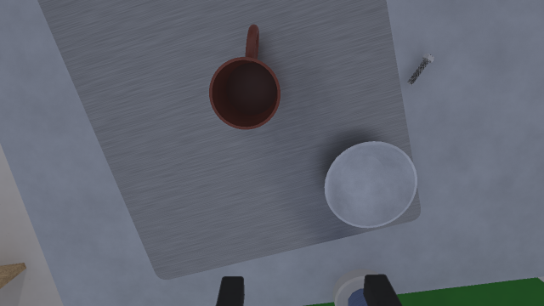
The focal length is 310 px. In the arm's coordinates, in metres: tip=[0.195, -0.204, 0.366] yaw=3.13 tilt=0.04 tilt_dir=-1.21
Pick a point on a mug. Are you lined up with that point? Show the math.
Mug: at (245, 88)
Going straight down, the gripper lands at: (281, 121)
Gap right in the image ≈ -0.048 m
Gap up in the image ≈ 0.045 m
Image right, in the arm's axes = (cos(yaw), sin(yaw)) = (cos(3.13), sin(3.13)) = (-1.000, 0.012)
Image up, in the arm's axes = (-sin(yaw), cos(yaw)) = (-0.012, -1.000)
Move = gap right × image right + gap up × image up = -0.048 × (-1.000, 0.012) + 0.045 × (-0.012, -1.000) = (0.047, -0.046) m
New position = tip + move = (0.195, -0.204) + (0.047, -0.046) = (0.242, -0.250) m
Length of the move = √(0.047² + (-0.046)²) = 0.066 m
Lined up (within 0.02 m)? 0.066 ≥ 0.02, so no
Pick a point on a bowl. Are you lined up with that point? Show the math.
Bowl: at (371, 184)
Going straight down, the gripper lands at: (281, 121)
Gap right in the image ≈ 0.128 m
Gap up in the image ≈ -0.092 m
Image right, in the arm's axes = (cos(yaw), sin(yaw)) = (cos(3.13), sin(3.13)) = (-1.000, 0.012)
Image up, in the arm's axes = (-sin(yaw), cos(yaw)) = (-0.012, -1.000)
Move = gap right × image right + gap up × image up = 0.128 × (-1.000, 0.012) + (-0.092) × (-0.012, -1.000) = (-0.127, 0.094) m
New position = tip + move = (0.195, -0.204) + (-0.127, 0.094) = (0.068, -0.110) m
Length of the move = √((-0.127)² + 0.094²) = 0.158 m
Lined up (within 0.02 m)? 0.158 ≥ 0.02, so no
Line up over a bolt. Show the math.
Bolt: at (421, 68)
Going straight down, the gripper lands at: (281, 121)
Gap right in the image ≈ 0.180 m
Gap up in the image ≈ 0.069 m
Image right, in the arm's axes = (cos(yaw), sin(yaw)) = (cos(3.13), sin(3.13)) = (-1.000, 0.012)
Image up, in the arm's axes = (-sin(yaw), cos(yaw)) = (-0.012, -1.000)
Move = gap right × image right + gap up × image up = 0.180 × (-1.000, 0.012) + 0.069 × (-0.012, -1.000) = (-0.181, -0.067) m
New position = tip + move = (0.195, -0.204) + (-0.181, -0.067) = (0.014, -0.271) m
Length of the move = √((-0.181)² + (-0.067)²) = 0.193 m
Already lined up (within 0.02 m)? 0.193 ≥ 0.02, so no
